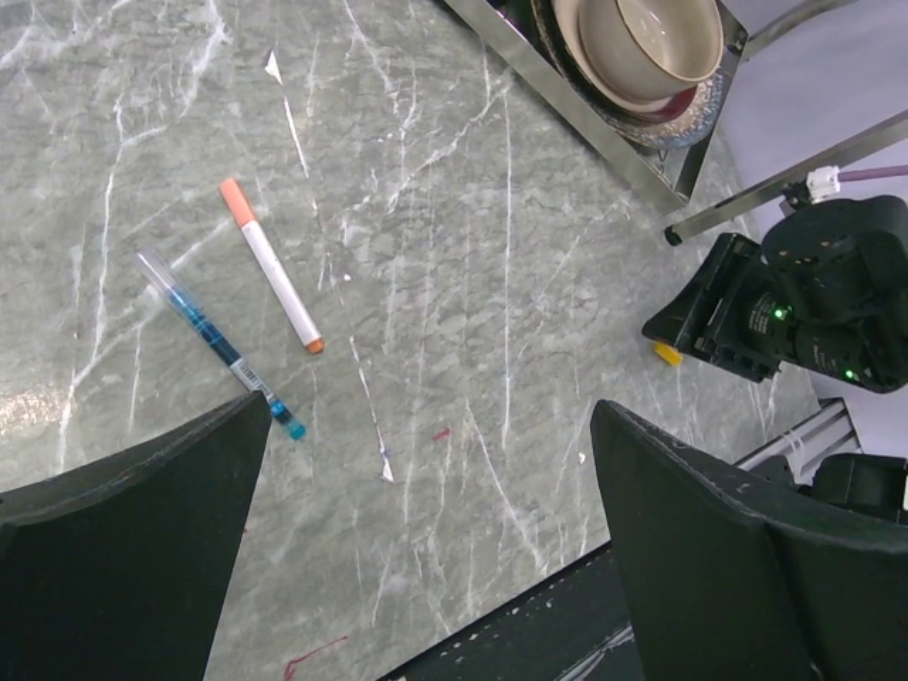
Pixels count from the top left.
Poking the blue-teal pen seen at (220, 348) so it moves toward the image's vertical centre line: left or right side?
left

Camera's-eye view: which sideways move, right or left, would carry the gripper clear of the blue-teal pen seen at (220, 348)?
right

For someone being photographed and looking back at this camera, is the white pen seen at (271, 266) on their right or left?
right

